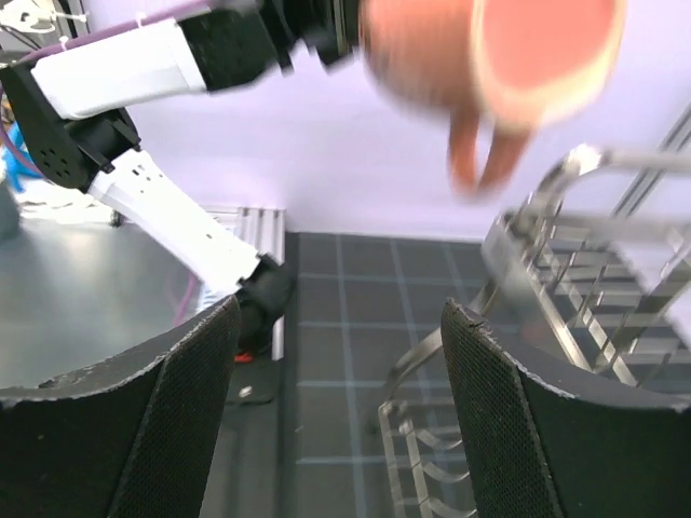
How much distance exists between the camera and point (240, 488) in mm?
480

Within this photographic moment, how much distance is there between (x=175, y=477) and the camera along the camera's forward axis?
0.311 feet

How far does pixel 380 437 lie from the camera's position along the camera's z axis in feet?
1.796

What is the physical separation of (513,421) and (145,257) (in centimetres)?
73.2

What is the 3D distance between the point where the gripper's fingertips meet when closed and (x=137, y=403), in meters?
0.081

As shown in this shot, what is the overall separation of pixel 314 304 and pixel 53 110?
43.4cm

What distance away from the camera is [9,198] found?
686 mm

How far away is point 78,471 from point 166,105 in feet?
2.429

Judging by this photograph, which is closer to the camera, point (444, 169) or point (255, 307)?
point (255, 307)

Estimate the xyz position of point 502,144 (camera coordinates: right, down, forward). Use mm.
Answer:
(49, -36, 133)

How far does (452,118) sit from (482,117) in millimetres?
15

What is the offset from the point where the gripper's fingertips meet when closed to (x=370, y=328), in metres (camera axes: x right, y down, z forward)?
(0.041, 0.094, 0.525)

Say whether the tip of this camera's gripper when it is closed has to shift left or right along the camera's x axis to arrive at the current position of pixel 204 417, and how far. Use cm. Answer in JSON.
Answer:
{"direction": "left", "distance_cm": 3.6}

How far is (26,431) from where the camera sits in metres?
0.050

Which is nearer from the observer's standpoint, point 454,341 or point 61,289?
point 454,341

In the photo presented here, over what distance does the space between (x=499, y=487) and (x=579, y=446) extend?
40 mm

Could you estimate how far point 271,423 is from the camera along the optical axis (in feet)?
1.773

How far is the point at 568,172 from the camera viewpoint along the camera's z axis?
294mm

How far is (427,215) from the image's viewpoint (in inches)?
34.89

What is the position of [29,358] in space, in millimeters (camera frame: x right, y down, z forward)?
(-422, 133, 556)

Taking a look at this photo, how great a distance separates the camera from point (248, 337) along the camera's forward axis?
54.8cm

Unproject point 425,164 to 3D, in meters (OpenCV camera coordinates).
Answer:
(0.149, -0.178, 0.802)

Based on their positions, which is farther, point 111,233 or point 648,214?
point 648,214

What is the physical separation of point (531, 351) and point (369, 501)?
1.547ft

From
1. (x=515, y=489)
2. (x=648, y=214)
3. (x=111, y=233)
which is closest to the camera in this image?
(x=515, y=489)

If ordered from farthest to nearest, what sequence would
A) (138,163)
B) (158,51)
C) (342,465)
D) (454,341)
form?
(342,465) → (138,163) → (158,51) → (454,341)

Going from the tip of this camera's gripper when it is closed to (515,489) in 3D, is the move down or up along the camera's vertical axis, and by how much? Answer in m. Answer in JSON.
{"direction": "down", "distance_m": 0.030}
